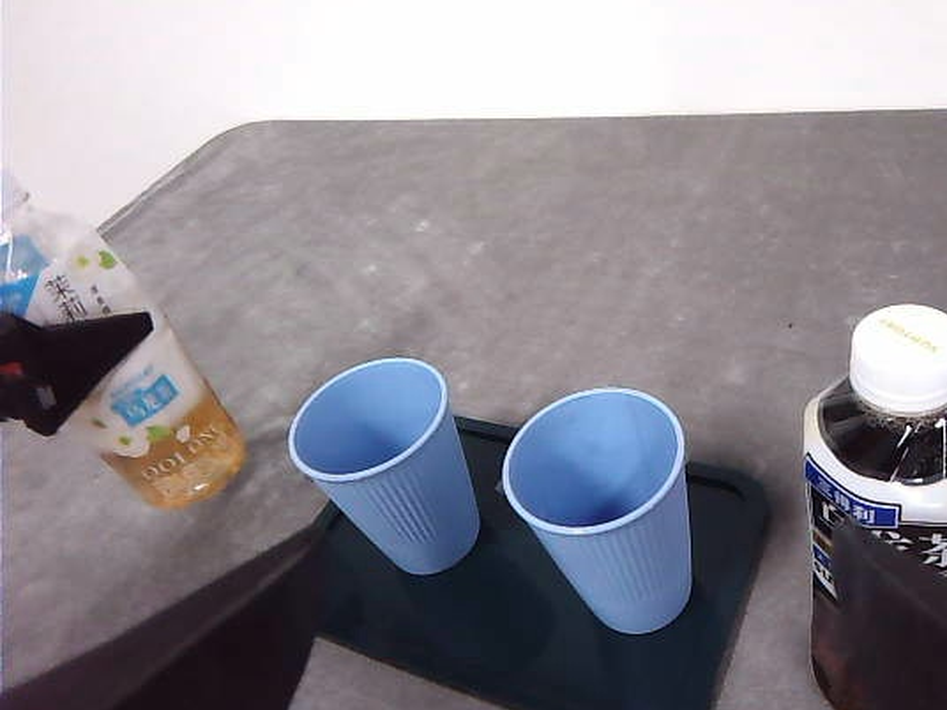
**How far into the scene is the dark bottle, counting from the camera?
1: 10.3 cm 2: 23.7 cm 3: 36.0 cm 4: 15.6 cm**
2

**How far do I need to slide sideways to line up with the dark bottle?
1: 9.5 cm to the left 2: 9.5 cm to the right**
2

